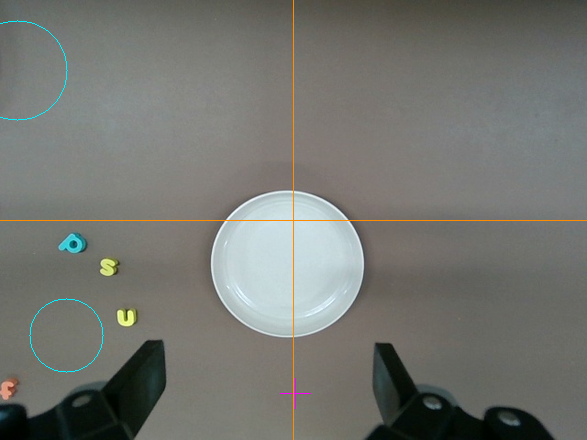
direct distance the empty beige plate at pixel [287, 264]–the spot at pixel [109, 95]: 31.8 centimeters
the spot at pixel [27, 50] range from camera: 44.4 centimeters
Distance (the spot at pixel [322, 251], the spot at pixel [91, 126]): 34.5 centimeters
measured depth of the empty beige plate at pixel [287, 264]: 48.4 centimeters
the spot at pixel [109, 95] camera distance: 45.1 centimeters
